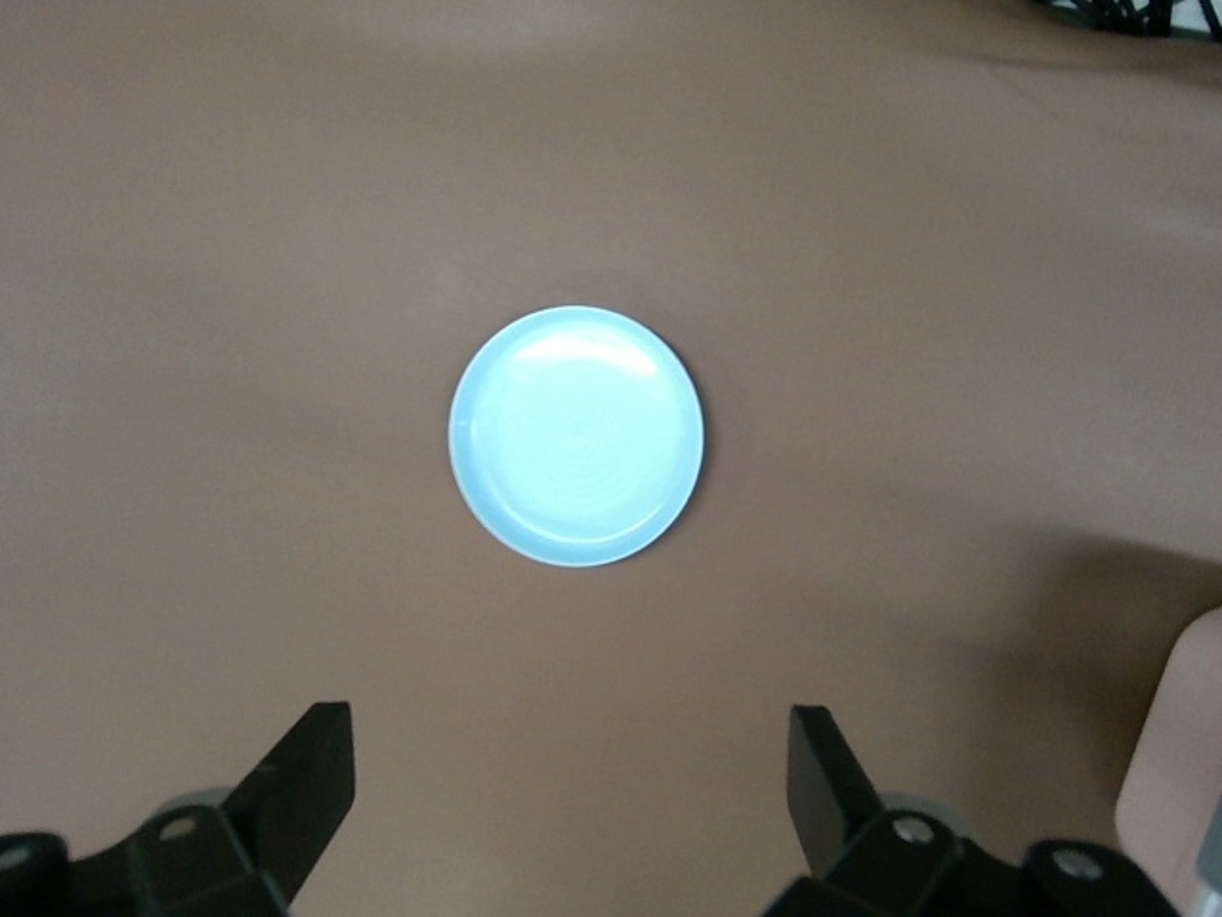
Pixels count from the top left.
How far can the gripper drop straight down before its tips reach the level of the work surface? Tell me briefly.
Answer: The tips are 37.7 centimeters up.
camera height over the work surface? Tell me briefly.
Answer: It's 53.0 centimeters up.
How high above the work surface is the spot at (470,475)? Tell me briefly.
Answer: Its height is 1.5 centimeters.
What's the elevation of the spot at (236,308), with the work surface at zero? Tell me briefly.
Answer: It's 0.0 centimeters up.
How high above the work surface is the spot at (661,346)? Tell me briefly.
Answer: It's 1.6 centimeters up.
